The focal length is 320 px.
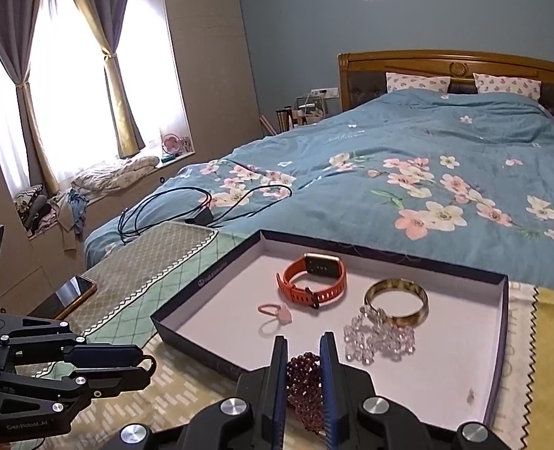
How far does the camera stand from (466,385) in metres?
0.190

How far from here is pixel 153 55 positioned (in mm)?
2317

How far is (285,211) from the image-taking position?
65.1 cm

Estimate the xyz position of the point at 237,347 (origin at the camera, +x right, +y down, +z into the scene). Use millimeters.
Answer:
(-37, 110, 278)

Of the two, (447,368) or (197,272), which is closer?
(447,368)

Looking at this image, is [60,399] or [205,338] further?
[205,338]

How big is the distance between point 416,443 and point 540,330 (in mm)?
260

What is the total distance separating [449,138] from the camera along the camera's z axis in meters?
1.052

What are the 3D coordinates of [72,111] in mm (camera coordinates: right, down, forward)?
(-1573, -922, 2019)

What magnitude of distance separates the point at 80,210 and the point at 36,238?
0.366 meters

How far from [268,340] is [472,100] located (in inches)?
74.20

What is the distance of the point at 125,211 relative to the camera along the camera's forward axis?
107.5cm

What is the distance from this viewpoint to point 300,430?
19.2cm

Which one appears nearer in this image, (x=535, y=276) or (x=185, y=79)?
(x=535, y=276)

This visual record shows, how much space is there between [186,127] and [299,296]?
2.448m

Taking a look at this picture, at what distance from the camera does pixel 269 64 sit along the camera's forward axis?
2.717 metres

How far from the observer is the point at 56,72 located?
6.004 feet
